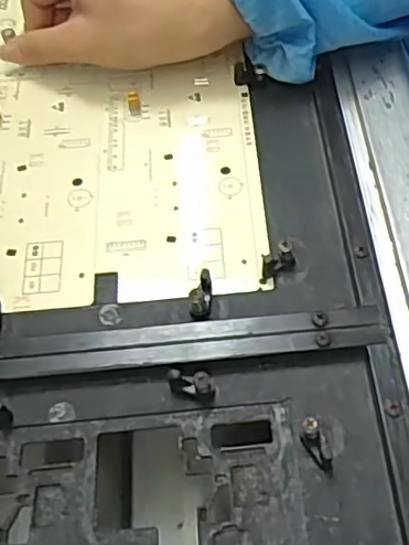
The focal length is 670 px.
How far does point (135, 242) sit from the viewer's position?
0.350 metres

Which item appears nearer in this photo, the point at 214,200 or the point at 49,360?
the point at 49,360

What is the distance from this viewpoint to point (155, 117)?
0.394 m

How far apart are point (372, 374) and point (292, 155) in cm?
13.8

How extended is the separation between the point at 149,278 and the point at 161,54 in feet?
0.445

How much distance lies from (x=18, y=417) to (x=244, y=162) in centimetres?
17.7

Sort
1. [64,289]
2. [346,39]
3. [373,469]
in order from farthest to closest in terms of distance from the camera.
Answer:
[346,39] > [64,289] > [373,469]

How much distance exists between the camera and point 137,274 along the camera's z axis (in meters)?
0.341

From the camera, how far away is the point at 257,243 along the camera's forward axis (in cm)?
34.5

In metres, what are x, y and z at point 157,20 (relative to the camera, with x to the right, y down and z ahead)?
(-0.026, -0.139, 0.364)

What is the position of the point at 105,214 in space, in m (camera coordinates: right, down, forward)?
(-0.053, -0.031, 0.361)

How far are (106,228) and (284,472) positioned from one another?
0.153 meters

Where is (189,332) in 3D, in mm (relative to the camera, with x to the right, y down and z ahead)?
(-7, 27, 312)

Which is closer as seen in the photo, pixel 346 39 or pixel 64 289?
pixel 64 289

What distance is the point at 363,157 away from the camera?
14.39 inches

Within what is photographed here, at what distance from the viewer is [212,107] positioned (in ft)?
1.302

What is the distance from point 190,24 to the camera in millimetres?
370

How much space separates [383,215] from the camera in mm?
344

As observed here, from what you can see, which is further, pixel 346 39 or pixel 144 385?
pixel 346 39

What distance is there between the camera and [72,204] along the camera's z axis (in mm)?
365

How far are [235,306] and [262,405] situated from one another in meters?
0.052

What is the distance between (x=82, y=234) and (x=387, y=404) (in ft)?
0.575

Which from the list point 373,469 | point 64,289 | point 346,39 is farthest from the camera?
point 346,39
